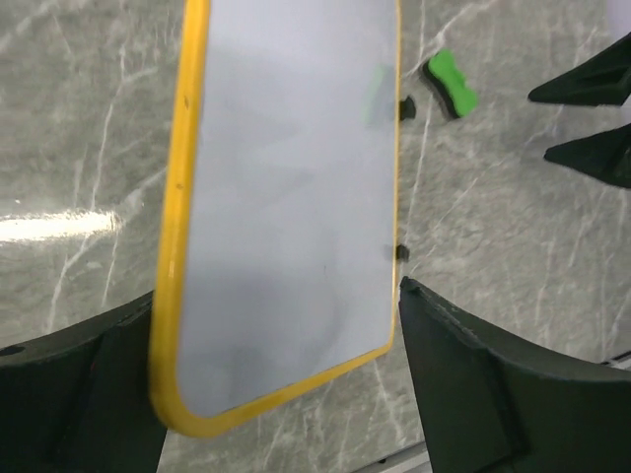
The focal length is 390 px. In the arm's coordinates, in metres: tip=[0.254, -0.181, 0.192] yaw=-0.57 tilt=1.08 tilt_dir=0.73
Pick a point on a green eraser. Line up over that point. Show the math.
Green eraser: pixel (441, 71)
Going straight down, the gripper lands at: (207, 286)
Error right in the picture ≈ 0.231 m
Error up in the picture ≈ 0.232 m
Picture right, in the arm's axes = (cos(yaw), sin(yaw)) = (cos(-0.57), sin(-0.57)) = (0.842, -0.540)
Picture up, in the arm's axes = (-sin(yaw), cos(yaw)) = (0.540, 0.842)
Move = error right × picture right + error up × picture up = 0.231 × (0.842, -0.540) + 0.232 × (0.540, 0.842) = (0.320, 0.071) m
Goal = tip + move = (0.254, -0.181) + (0.320, 0.071) = (0.574, -0.110) m
Length of the move = √(0.320² + 0.071²) = 0.328 m
Lined up to begin with (within 0.02 m)? 0.328 ≥ 0.02, so no
